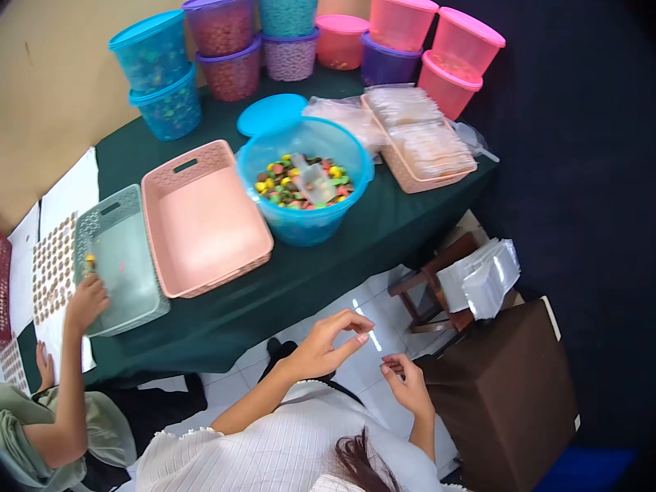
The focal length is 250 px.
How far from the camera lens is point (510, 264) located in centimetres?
73.0

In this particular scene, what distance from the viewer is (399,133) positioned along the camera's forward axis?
56.0cm

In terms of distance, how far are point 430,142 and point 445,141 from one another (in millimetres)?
52

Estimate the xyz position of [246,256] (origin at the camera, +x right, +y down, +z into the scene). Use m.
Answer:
(-0.168, 0.022, 0.501)

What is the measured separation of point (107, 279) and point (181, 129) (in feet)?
1.532

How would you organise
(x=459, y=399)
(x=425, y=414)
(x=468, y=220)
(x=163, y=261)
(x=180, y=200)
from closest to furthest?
(x=425, y=414) → (x=163, y=261) → (x=180, y=200) → (x=459, y=399) → (x=468, y=220)

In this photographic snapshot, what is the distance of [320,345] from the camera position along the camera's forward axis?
0.283 meters

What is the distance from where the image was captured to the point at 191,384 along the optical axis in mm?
1009

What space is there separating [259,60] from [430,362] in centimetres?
128.9

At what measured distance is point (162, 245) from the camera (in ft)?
1.565

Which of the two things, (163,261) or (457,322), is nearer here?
(163,261)

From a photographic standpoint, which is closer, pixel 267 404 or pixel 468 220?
pixel 267 404

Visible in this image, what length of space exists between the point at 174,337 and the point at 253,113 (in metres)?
0.603

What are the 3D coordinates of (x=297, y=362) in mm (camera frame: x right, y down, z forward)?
(-36, 142, 281)

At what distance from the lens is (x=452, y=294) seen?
0.768 meters

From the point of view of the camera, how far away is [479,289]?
2.189ft

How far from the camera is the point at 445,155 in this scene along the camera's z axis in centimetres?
52.8

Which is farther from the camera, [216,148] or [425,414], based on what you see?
[216,148]

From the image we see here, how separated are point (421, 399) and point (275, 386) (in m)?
0.227

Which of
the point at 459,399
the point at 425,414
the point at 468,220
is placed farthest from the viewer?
the point at 468,220

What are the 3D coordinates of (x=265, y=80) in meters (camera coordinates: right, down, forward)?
(-0.214, -0.584, 0.728)

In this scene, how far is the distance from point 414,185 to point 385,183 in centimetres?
7.5

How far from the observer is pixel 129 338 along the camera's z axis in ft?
1.287
